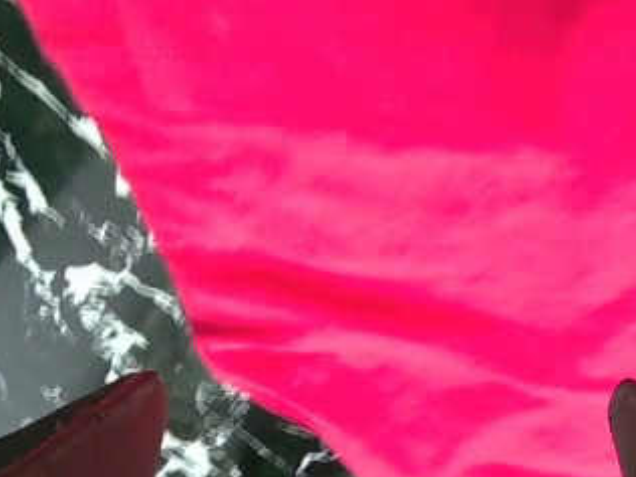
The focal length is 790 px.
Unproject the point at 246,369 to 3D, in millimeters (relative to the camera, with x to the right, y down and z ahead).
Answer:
(-24, 45, 268)

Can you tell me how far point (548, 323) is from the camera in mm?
218

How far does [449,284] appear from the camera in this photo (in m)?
0.221

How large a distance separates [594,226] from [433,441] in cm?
11.3

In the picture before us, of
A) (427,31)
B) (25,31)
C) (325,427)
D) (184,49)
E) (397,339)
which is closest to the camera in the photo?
(427,31)

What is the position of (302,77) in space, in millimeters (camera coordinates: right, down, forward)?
(-3, -37, 188)

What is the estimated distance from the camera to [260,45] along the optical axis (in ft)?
0.605

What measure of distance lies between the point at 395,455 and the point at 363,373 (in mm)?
43

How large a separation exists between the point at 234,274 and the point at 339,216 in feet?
0.152

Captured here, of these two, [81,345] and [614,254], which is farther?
[81,345]

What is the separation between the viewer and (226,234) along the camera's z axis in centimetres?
23.6

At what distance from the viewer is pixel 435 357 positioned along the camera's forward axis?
9.55 inches

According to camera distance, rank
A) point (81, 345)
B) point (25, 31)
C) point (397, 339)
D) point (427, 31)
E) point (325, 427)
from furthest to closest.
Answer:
point (81, 345), point (325, 427), point (397, 339), point (25, 31), point (427, 31)

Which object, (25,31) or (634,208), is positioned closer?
(634,208)

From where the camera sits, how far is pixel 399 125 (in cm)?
18.9

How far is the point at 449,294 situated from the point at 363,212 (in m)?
0.036

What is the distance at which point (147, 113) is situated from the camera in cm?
21.0

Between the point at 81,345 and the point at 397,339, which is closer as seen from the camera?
the point at 397,339

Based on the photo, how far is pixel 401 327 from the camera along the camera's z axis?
238 mm

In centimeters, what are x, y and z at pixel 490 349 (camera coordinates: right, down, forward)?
(5.2, 3.4, 23.3)

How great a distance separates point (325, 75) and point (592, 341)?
10.7cm

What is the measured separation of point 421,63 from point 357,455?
0.537ft

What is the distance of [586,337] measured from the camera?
21.7cm
